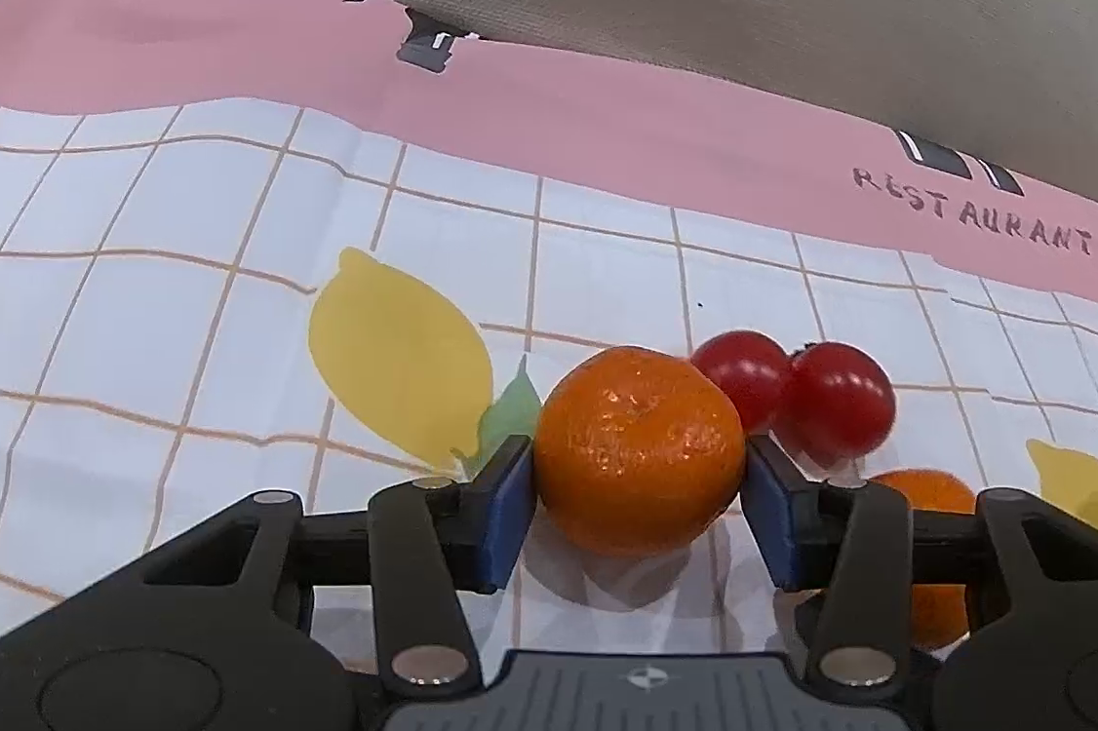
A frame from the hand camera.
<question>Which way, left or right in the camera view, would the yellow lemon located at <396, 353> need to slide to close the horizontal gap with the mandarin located at <640, 445>?</question>
<answer>Right</answer>
<question>Using column numbers that increase to the right, is the column of the mandarin located at <640, 445> the bigger number compared with the yellow lemon?</question>
<answer>Yes</answer>
